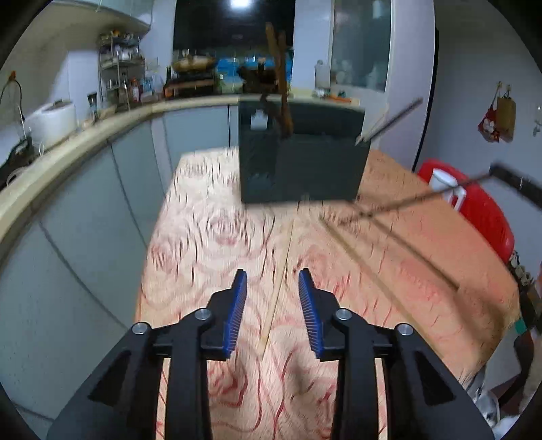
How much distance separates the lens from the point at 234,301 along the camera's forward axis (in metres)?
0.09

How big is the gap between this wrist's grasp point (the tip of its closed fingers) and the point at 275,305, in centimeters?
8.8

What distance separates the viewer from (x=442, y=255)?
0.26 meters

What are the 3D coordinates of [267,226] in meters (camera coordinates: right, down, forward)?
(-0.004, 0.002, 0.302)

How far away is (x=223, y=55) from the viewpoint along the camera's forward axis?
114.2 centimetres

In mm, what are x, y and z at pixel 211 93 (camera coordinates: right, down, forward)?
(-354, -786, 1038)

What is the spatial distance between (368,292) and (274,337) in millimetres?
120

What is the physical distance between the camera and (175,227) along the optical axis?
29.0cm

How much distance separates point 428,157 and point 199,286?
8.481 feet

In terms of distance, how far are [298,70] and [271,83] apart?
0.41 meters

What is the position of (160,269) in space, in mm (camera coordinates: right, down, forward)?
(-136, 55, 228)

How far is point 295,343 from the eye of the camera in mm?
171

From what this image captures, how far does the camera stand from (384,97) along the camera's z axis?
79.5 centimetres

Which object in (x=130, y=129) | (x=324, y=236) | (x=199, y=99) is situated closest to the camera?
(x=324, y=236)

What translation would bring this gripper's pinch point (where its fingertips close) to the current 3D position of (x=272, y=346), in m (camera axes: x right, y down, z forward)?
(0.002, 0.077, 0.037)

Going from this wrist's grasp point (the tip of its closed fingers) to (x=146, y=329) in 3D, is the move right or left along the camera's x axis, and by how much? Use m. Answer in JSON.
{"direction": "left", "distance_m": 0.048}

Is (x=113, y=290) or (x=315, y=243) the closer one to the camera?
(x=315, y=243)

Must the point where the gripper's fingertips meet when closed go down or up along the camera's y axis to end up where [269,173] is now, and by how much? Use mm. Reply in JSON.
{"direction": "up", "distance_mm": 111}

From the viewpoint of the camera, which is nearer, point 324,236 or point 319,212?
point 324,236

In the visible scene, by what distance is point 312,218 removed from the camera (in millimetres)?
319

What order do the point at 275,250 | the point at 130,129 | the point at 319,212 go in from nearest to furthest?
the point at 275,250 < the point at 319,212 < the point at 130,129

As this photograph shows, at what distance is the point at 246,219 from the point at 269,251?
0.07 m

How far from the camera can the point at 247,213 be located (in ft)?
1.06

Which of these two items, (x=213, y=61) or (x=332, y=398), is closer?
(x=332, y=398)

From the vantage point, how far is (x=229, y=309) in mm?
83

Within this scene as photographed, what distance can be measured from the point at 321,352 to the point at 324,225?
0.841 feet

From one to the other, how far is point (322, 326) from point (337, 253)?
0.20 metres
